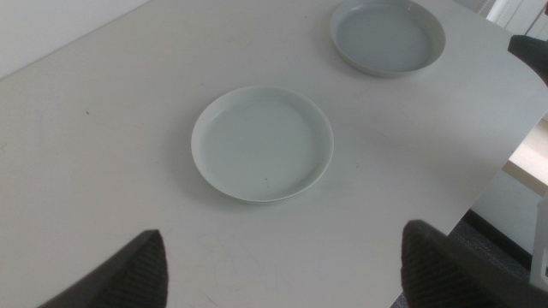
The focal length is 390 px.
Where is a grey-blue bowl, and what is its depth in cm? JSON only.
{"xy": [388, 36], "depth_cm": 66.3}
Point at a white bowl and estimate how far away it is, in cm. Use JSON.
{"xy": [262, 142], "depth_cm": 53.5}
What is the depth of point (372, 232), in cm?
46.7
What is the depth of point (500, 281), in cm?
8.1
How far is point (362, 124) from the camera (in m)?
0.557
